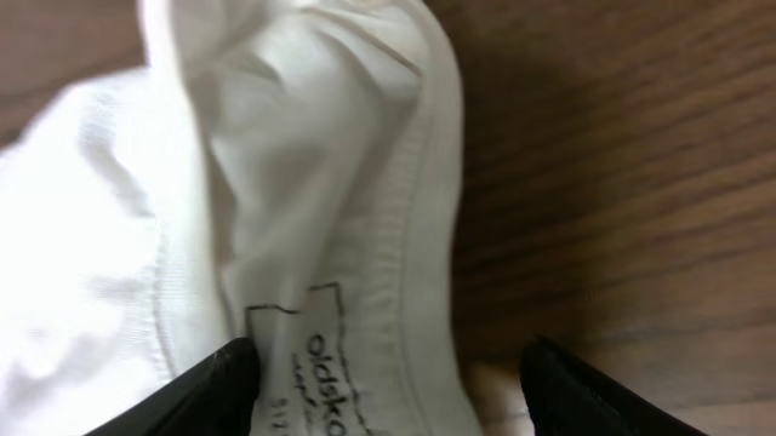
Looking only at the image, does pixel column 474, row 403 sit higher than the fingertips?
No.
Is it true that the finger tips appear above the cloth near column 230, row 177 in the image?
No.
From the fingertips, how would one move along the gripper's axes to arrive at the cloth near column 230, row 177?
About 4.3 cm to the left, 3.5 cm up and 3.0 cm forward.
